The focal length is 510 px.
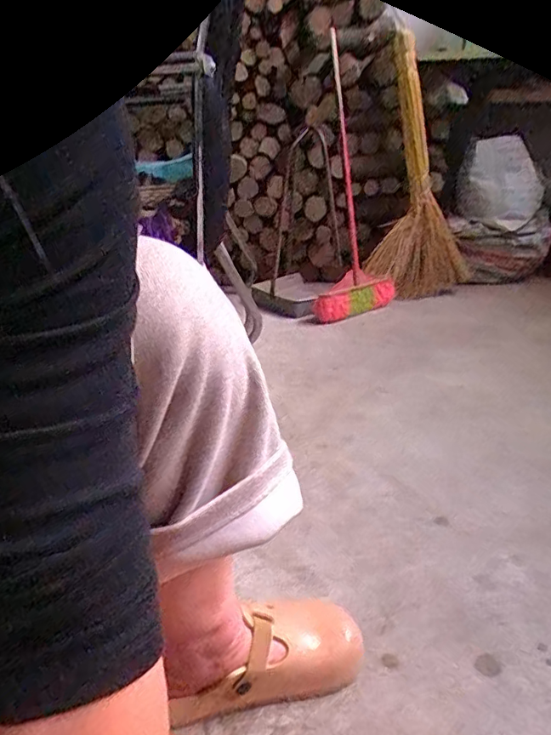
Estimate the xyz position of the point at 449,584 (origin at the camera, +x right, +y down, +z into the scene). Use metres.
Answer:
(0.231, 0.288, 0.681)

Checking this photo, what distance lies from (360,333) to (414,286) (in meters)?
0.400

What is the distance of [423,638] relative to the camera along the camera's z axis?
1.993ft

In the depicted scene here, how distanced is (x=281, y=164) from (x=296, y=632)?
1.302 m

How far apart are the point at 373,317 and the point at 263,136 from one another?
2.071ft

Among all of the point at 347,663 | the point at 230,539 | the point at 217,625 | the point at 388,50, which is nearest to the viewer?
the point at 230,539

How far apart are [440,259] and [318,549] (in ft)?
3.834

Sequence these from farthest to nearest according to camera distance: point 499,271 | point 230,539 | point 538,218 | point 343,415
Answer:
point 538,218, point 499,271, point 343,415, point 230,539

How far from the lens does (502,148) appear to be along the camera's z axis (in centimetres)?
150.0

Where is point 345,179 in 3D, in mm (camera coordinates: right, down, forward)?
(203, -546, 1484)

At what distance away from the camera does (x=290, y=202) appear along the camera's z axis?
1.525 m

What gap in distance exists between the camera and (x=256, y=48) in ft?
4.743

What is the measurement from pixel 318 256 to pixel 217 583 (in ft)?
4.484

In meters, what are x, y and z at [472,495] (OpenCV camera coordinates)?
(0.326, 0.212, 0.848)

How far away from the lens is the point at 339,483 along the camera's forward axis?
0.867 metres

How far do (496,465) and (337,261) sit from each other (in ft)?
2.866

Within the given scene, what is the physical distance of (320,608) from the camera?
2.048 ft

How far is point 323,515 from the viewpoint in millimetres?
801

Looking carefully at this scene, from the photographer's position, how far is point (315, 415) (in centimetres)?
107.2

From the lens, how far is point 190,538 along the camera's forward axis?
0.339m

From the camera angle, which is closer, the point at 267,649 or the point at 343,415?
the point at 267,649

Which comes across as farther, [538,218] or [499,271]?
[538,218]
